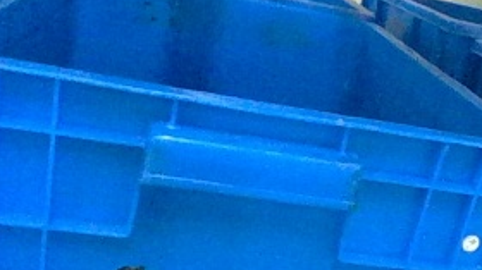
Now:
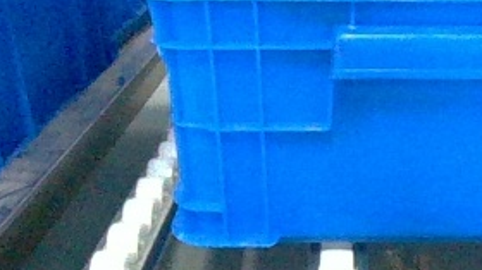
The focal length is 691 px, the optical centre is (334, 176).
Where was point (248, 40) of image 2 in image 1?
[43, 122]
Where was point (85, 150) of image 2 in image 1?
out of view
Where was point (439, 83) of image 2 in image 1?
[262, 201]
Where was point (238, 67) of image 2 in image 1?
[25, 151]
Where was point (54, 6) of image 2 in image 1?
out of view
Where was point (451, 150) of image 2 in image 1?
out of view
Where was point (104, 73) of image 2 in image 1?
out of view
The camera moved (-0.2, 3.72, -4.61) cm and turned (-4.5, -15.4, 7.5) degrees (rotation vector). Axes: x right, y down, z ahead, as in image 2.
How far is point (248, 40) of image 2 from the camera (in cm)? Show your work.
Match in image 1: (43, 122)
Lens distortion: small
With the camera's turn undone = (43, 122) rotated by (4.5, 15.4, -7.5) degrees = (235, 97)
Parallax in y = 97 - 40 = 57 px
Pixels from centre = 97 - 176 = -79 px
Depth = (focal length * move down - pixels from centre * move ahead) / parallax = (691 * 3.72 - (-79) * (-4.61)) / 57 = (2570.52 - 364.19) / 57 = 2206.33 / 57 = 38.7 cm
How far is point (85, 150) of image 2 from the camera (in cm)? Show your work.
Match in image 1: out of view, so can't triangulate
Estimated depth ~ 58.7 cm
